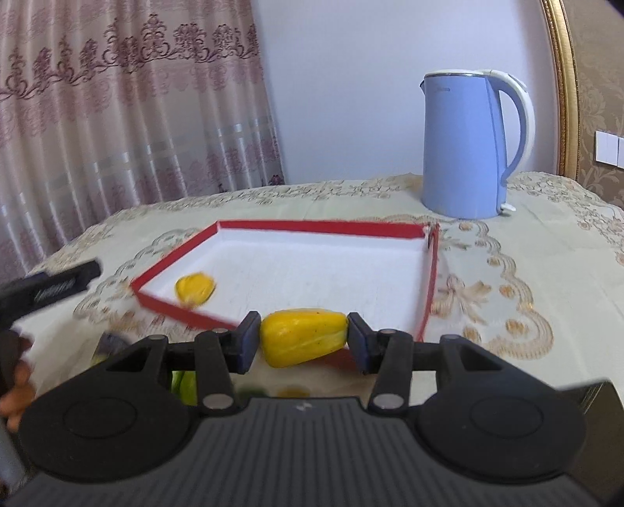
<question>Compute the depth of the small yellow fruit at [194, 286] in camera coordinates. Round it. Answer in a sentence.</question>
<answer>The camera is 30 centimeters from the small yellow fruit at [194, 286].</answer>
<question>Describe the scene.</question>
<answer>A black two-fingered gripper holds a yellow, oval fruit-like object above a patterned cream tablecloth. Behind it are a white tray with a red rim, holding another yellow item, and a blue kettle. A patterned curtain hangs on the left, and part of a hand and another dark device show at the left edge.</answer>
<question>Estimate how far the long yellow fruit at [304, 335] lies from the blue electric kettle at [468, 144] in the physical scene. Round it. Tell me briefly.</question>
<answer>Approximately 38 centimeters.</answer>
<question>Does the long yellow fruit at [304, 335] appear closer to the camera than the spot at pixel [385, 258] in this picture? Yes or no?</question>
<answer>yes</answer>
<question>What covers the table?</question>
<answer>The table is covered with a cream cloth that has floral and scalloped patterns.</answer>
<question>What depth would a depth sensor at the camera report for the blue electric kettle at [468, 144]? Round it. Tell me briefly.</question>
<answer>36 centimeters from the camera.</answer>
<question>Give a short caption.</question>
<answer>Gripper holding a yellow fruit near a tray</answer>
